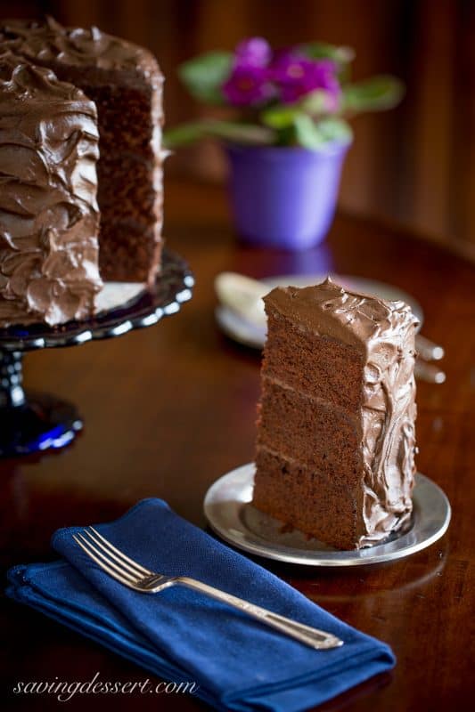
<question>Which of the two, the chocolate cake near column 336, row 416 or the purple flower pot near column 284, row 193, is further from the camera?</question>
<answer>The purple flower pot, by depth.</answer>
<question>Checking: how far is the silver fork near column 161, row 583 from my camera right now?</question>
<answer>83.2 cm or so.</answer>
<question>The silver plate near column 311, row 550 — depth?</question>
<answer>It's roughly 88.7 cm from the lens.</answer>
